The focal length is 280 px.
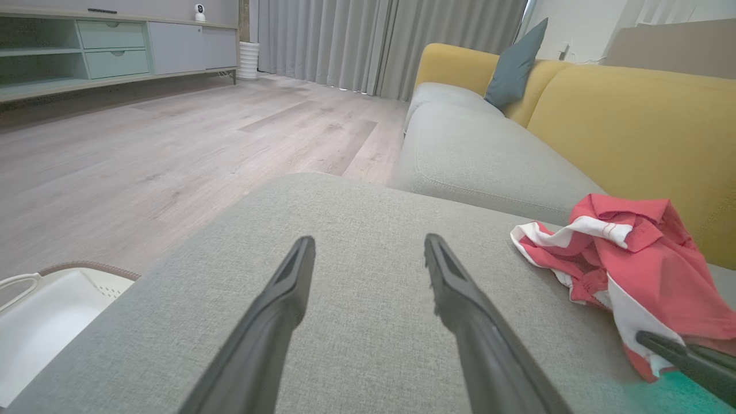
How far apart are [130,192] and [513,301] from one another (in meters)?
1.19

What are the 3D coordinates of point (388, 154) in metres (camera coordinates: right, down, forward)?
(0.126, -0.400, 1.739)

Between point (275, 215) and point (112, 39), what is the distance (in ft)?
6.55

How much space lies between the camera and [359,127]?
215.1cm

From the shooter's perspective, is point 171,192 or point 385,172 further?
point 385,172

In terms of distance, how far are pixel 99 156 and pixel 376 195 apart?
1.33m

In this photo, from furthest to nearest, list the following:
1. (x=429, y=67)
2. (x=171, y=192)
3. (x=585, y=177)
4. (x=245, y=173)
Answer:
(x=429, y=67), (x=245, y=173), (x=171, y=192), (x=585, y=177)

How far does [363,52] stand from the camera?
10.982 ft

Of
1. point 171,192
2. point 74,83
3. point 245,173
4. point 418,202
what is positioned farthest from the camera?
point 74,83

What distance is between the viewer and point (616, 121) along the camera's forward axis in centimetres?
83.3

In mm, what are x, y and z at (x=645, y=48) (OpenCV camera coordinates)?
(1235, -763, 1172)

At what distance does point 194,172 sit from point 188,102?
1.19 m

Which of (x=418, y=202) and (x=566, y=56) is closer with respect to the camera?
(x=418, y=202)

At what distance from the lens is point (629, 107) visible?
2.595 feet

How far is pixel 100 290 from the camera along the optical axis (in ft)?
1.63

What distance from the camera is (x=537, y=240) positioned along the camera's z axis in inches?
12.53

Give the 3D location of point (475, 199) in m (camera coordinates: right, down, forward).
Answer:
(0.236, -0.044, 0.618)

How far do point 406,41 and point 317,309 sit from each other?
373.0 centimetres

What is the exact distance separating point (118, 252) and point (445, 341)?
2.889 ft

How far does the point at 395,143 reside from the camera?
1953 mm

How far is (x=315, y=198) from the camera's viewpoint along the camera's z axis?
1.339 ft

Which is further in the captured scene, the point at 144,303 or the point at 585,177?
the point at 585,177

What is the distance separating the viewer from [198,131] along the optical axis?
1522 mm
